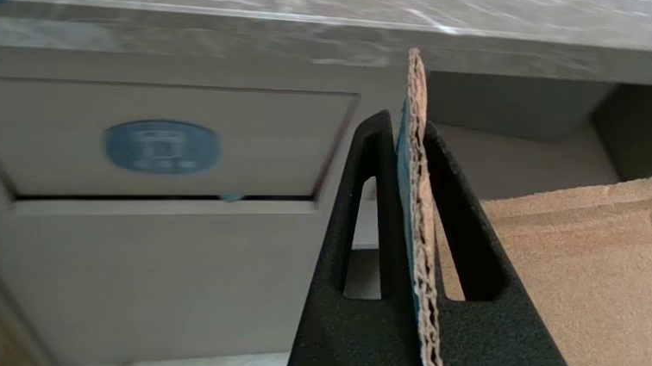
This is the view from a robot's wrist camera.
Tell me how far into the scene the spot at (588, 17) sits, measured from the camera. Answer: Its depth is about 15.8 inches.
From where this photo was taken, how far away is the spot at (176, 135)? Answer: I'd estimate 19.3 inches.
What is the distance between the spot at (272, 125) and the spot at (494, 13), measured point to point? Answer: About 8.2 inches apart.
The spot at (494, 13) or the spot at (141, 168): which one is farther away from the camera? Answer: The spot at (141, 168) is deeper.
the depth at the spot at (630, 51)? Answer: 15.6 inches from the camera.
need distance the spot at (630, 51) to the spot at (141, 168) Answer: Best guess: 16.8 inches.
Please tell me the depth of the spot at (272, 125) as seen from the camera. Answer: I'd say 19.4 inches.
Can you tell how far the spot at (36, 194) is from the camera? Answer: The spot at (36, 194) sits about 21.8 inches away.
